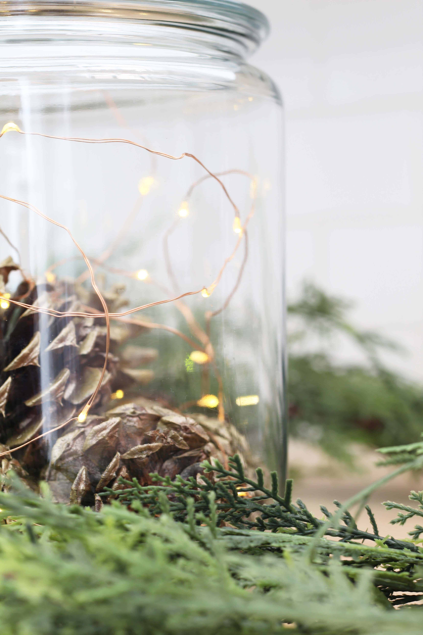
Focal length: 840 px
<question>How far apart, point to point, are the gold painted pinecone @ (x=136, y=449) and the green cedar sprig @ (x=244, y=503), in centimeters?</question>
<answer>6.0 centimeters</answer>
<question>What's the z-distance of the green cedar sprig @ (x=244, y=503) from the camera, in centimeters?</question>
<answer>28.9 centimeters</answer>
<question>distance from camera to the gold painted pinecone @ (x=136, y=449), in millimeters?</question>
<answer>331 millimeters</answer>
